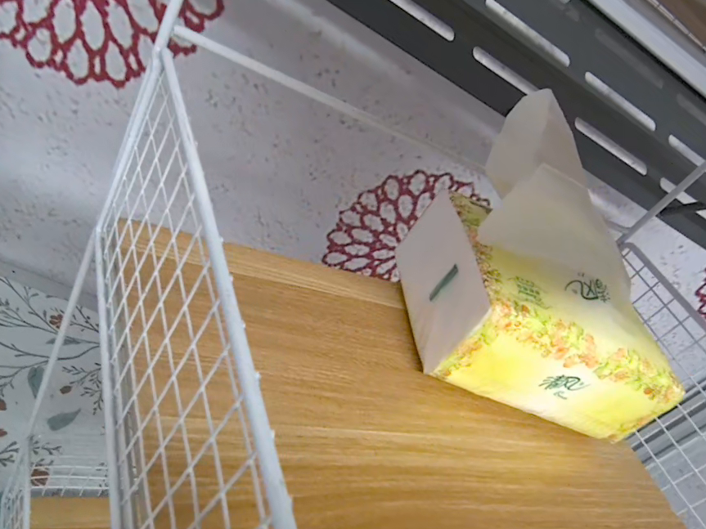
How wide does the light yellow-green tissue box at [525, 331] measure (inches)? 2.6 inches
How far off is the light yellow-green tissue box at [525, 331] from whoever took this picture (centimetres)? 23.4 centimetres
